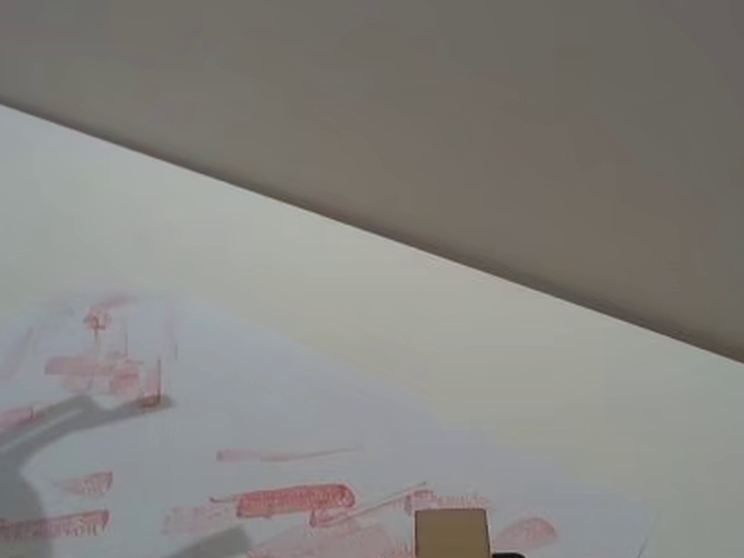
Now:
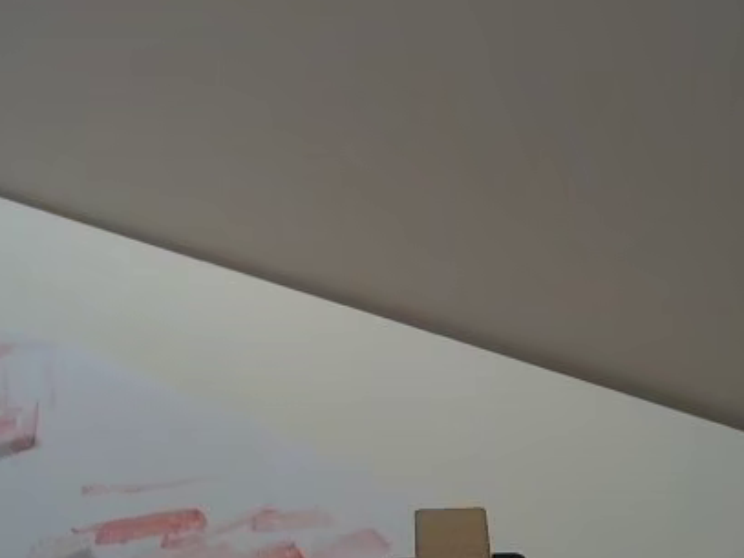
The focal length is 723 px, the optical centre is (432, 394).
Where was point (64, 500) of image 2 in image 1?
[198, 465]
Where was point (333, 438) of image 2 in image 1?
[483, 413]
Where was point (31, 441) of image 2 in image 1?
[158, 399]
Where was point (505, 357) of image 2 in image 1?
[662, 335]
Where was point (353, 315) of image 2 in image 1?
[489, 280]
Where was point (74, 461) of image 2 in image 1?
[205, 423]
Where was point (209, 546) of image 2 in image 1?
[361, 527]
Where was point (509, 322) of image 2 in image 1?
[669, 296]
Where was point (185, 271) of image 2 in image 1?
[304, 225]
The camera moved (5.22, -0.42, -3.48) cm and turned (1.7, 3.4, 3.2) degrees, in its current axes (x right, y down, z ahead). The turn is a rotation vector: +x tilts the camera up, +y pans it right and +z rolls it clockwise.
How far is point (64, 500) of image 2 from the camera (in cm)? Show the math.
Same point in image 1: (198, 465)
Lens distortion: small
Without the rotation = (198, 465) rotated by (-1.7, -3.4, -3.2) degrees = (154, 503)
Parallax in x = 154 − 64 = 90 px
Pixels from centre = 154 − 432 = -278 px
Depth = (focal length × move right − pixels from centre × move ahead) / parallax = (723 × 5.22 − (-278) × (-3.48)) / 90 = (3774.06 − 967.44) / 90 = 2806.62 / 90 = 31.2 cm
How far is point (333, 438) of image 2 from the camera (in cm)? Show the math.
Same point in image 1: (483, 413)
Lens distortion: small
Without the rotation = (483, 413) rotated by (-1.7, -3.4, -3.2) degrees = (442, 433)
Parallax in x = 442 − 333 = 109 px
Pixels from centre = 442 − 432 = 10 px
Depth = (focal length × move right − pixels from centre × move ahead) / parallax = (723 × 5.22 − 10 × (-3.48)) / 109 = (3774.06 − (-34.8)) / 109 = 3808.86 / 109 = 34.9 cm
